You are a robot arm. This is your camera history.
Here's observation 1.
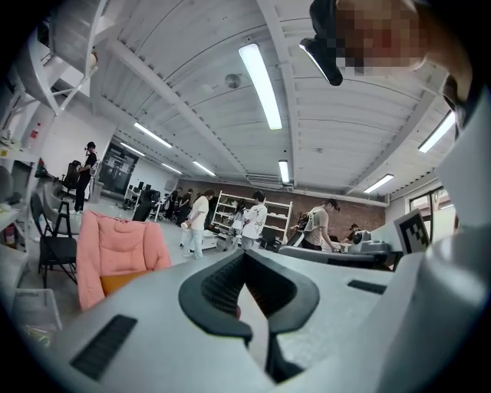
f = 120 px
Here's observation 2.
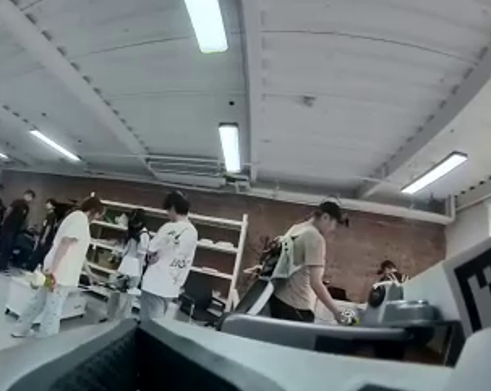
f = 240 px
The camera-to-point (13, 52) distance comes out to 1.65 m.
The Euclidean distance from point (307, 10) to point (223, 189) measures 3.37 m.
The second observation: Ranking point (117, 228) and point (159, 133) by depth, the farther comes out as point (117, 228).
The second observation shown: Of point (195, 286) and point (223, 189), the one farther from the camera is point (223, 189).
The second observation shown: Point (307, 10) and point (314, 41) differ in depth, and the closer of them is point (307, 10).
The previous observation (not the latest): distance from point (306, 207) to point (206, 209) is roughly 3.65 m
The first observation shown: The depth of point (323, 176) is 3.33 m.
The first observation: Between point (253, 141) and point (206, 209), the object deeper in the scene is point (253, 141).
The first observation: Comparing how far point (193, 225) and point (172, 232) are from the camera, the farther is point (172, 232).
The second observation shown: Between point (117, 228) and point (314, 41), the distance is 4.29 m.
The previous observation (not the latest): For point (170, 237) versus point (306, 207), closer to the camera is point (170, 237).
